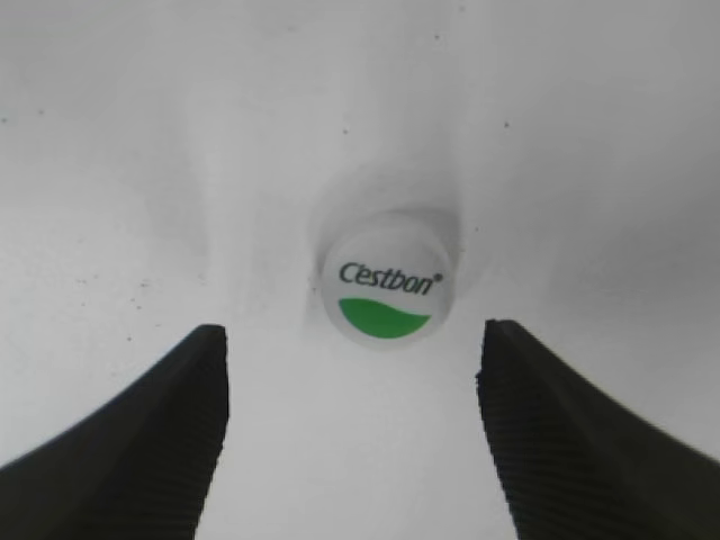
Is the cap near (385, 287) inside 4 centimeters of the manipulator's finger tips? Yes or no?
Yes.
